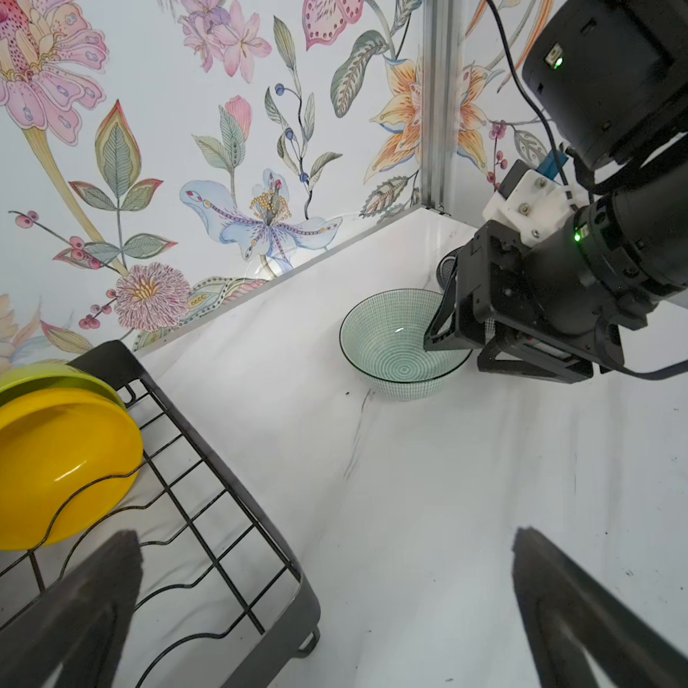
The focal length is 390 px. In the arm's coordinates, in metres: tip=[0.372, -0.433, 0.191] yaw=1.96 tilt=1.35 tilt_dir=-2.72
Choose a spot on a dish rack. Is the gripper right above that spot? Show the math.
Dish rack: pixel (238, 567)
Where the gripper would land: below the picture
Offset right in the picture: about -0.077 m
Offset up in the picture: about 0.063 m
Picture right, in the arm's axes = (cos(yaw), sin(yaw)) = (cos(1.96), sin(1.96)) = (-0.379, 0.925)
Picture up, in the arm's axes = (-sin(yaw), cos(yaw)) = (-0.925, -0.379)
Move = offset right * picture right + offset up * picture up = -0.077 * (-0.379, 0.925) + 0.063 * (-0.925, -0.379) = (-0.029, -0.095) m
New position = tip + move = (0.372, -0.433) + (-0.029, -0.095) = (0.343, -0.528) m
Distance to move = sqrt((-0.029)^2 + (-0.095)^2) = 0.099 m
Lined up (within 0.02 m)? 0.099 >= 0.02, so no
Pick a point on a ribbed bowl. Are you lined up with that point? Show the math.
Ribbed bowl: pixel (384, 325)
Where the gripper would land: below the picture
Offset right in the picture: about 0.039 m
Offset up in the picture: about 0.249 m
Picture right, in the arm's axes = (cos(yaw), sin(yaw)) = (cos(1.96), sin(1.96)) = (-0.379, 0.925)
Picture up, in the arm's axes = (-sin(yaw), cos(yaw)) = (-0.925, -0.379)
Move = offset right * picture right + offset up * picture up = 0.039 * (-0.379, 0.925) + 0.249 * (-0.925, -0.379) = (-0.245, -0.058) m
New position = tip + move = (0.372, -0.433) + (-0.245, -0.058) = (0.127, -0.491) m
Distance to move = sqrt((-0.245)^2 + (-0.058)^2) = 0.252 m
Lined up (within 0.02 m)? 0.252 >= 0.02, so no
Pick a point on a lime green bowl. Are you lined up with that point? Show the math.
Lime green bowl: pixel (40, 376)
Where the gripper would land: below the picture
Offset right in the picture: about -0.209 m
Offset up in the picture: about 0.153 m
Picture right, in the arm's axes = (cos(yaw), sin(yaw)) = (cos(1.96), sin(1.96)) = (-0.379, 0.925)
Picture up, in the arm's axes = (-sin(yaw), cos(yaw)) = (-0.925, -0.379)
Move = offset right * picture right + offset up * picture up = -0.209 * (-0.379, 0.925) + 0.153 * (-0.925, -0.379) = (-0.062, -0.251) m
New position = tip + move = (0.372, -0.433) + (-0.062, -0.251) = (0.310, -0.684) m
Distance to move = sqrt((-0.062)^2 + (-0.251)^2) = 0.259 m
Lined up (within 0.02 m)? 0.259 >= 0.02, so no
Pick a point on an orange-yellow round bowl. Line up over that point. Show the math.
Orange-yellow round bowl: pixel (55, 440)
Where the gripper would land: below the picture
Offset right in the picture: about -0.217 m
Offset up in the picture: about 0.137 m
Picture right, in the arm's axes = (cos(yaw), sin(yaw)) = (cos(1.96), sin(1.96)) = (-0.379, 0.925)
Picture up, in the arm's axes = (-sin(yaw), cos(yaw)) = (-0.925, -0.379)
Move = offset right * picture right + offset up * picture up = -0.217 * (-0.379, 0.925) + 0.137 * (-0.925, -0.379) = (-0.044, -0.253) m
New position = tip + move = (0.372, -0.433) + (-0.044, -0.253) = (0.328, -0.686) m
Distance to move = sqrt((-0.044)^2 + (-0.253)^2) = 0.257 m
Lined up before the move (within 0.02 m)? 0.257 >= 0.02, so no
